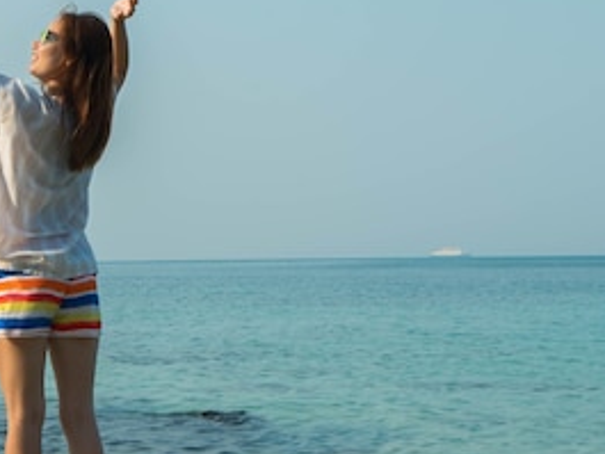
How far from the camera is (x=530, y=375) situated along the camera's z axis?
730 inches

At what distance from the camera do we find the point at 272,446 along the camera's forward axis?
38.6 feet

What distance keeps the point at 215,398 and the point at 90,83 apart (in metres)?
10.4

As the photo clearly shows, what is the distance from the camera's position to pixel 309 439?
12.2m

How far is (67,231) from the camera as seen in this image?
6389mm

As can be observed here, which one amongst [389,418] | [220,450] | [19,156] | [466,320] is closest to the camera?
[19,156]

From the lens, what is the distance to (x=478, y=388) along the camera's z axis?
16.6 metres

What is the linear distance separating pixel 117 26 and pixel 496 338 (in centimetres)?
2182

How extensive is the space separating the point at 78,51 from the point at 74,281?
1052mm

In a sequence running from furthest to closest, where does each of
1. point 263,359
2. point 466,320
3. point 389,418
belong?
point 466,320
point 263,359
point 389,418

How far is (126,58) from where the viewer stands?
6383 mm

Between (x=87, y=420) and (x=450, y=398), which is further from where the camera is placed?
(x=450, y=398)

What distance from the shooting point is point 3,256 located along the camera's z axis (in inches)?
249

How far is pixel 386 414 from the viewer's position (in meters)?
14.0

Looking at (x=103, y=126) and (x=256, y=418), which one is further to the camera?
(x=256, y=418)

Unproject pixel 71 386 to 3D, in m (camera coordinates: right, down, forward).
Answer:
(-1.08, 0.75, 6.58)

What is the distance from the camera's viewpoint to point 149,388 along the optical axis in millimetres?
17608

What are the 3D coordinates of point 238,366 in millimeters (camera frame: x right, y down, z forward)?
(-970, 2111, 21295)

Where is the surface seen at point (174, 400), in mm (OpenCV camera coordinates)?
(-1462, 1981, 16067)

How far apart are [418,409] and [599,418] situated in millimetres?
1896

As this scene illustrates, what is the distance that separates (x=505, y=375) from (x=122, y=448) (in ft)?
26.7

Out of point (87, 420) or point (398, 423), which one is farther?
point (398, 423)

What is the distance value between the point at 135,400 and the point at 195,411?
1.75 m
